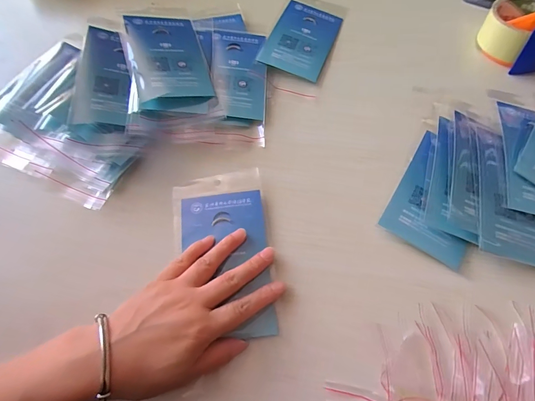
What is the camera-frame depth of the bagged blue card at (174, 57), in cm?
39.3
